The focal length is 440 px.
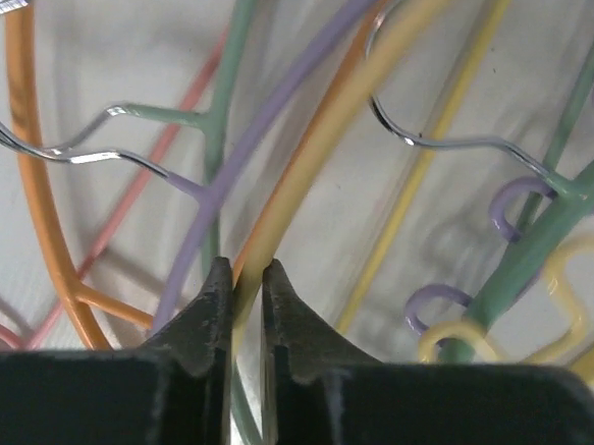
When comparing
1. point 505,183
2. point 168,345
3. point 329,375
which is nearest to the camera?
point 329,375

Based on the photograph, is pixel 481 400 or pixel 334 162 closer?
pixel 481 400

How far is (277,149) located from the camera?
16.6 centimetres

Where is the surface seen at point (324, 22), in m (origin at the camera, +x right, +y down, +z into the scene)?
(0.009, -0.068, 0.150)

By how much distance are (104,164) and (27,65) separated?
0.144 feet

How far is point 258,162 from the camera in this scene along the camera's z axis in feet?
0.55

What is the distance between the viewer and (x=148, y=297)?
0.19 metres

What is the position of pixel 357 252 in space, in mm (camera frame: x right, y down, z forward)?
(24, 12, 181)

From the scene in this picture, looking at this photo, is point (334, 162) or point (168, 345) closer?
point (168, 345)

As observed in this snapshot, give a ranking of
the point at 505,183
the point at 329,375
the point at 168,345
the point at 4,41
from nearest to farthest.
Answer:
1. the point at 329,375
2. the point at 168,345
3. the point at 4,41
4. the point at 505,183

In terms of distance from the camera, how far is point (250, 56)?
0.505 ft

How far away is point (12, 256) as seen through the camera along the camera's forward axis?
0.18m

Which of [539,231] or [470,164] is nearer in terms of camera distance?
[539,231]

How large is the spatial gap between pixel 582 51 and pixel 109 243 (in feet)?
0.62

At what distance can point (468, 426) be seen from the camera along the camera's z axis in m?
0.03

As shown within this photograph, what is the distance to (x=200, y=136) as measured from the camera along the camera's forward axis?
0.538 ft

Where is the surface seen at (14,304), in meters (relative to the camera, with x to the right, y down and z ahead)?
(-0.130, 0.038, 0.191)

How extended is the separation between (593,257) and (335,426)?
18.7cm

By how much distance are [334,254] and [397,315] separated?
0.129 ft

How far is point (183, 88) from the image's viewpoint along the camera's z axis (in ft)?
0.52

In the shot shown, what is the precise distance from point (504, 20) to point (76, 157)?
0.16 m

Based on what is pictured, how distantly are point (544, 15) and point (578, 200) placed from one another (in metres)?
0.06

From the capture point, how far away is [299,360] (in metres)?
0.07
